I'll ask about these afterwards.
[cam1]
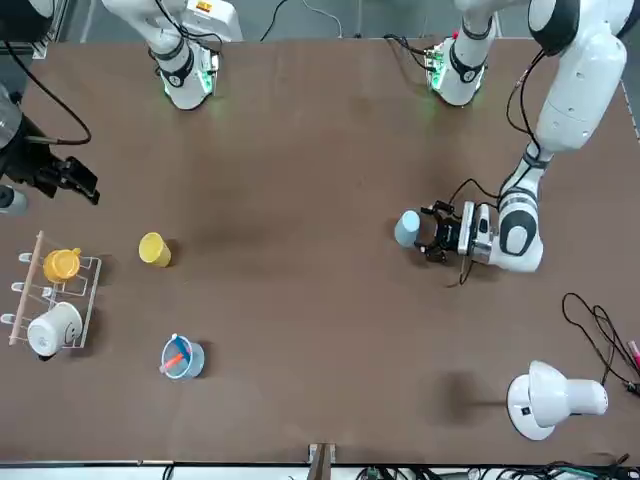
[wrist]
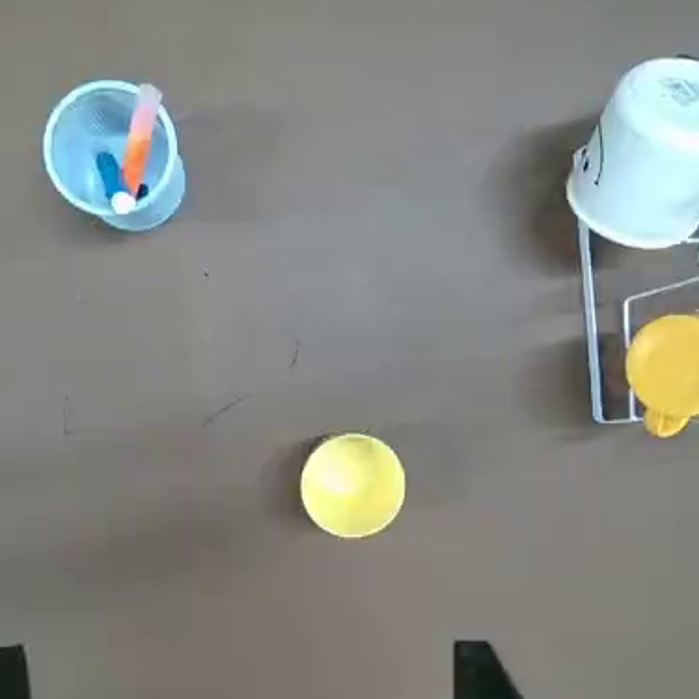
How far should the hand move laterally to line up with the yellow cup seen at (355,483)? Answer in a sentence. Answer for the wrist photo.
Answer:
The sideways correction needed to align the end effector with the yellow cup seen at (355,483) is 5.8 cm right.
